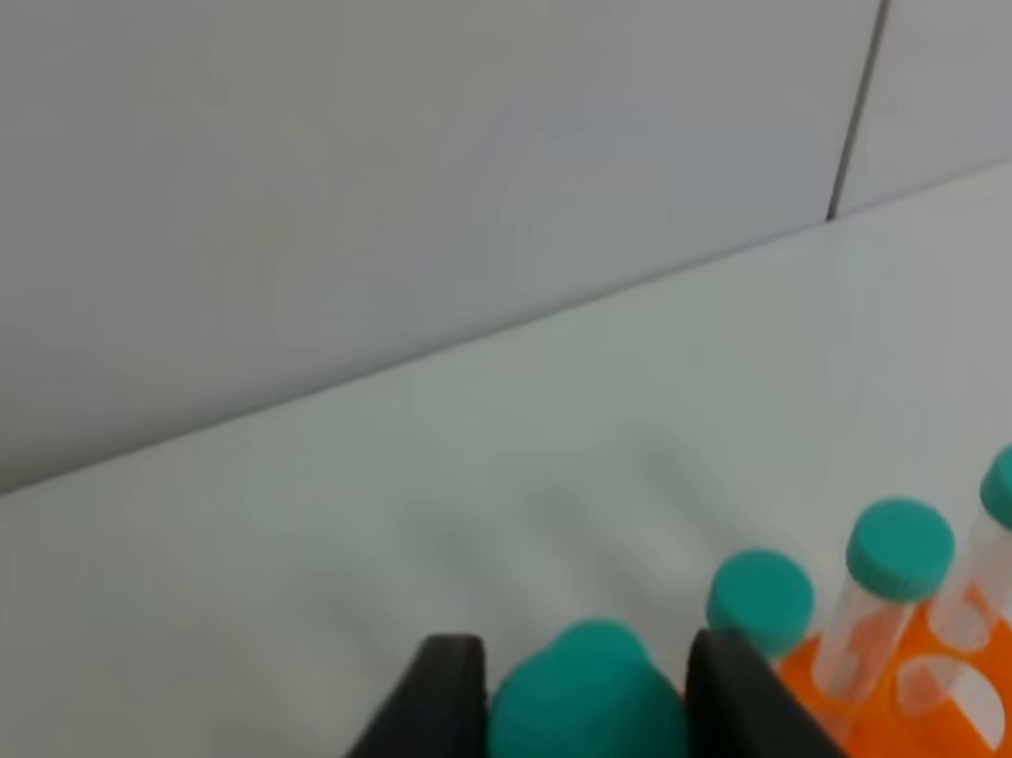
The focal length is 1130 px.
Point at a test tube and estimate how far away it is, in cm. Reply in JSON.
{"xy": [584, 749], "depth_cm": 10.7}
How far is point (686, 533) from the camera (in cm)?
37.6
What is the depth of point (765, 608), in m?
0.22
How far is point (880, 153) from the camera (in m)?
0.47
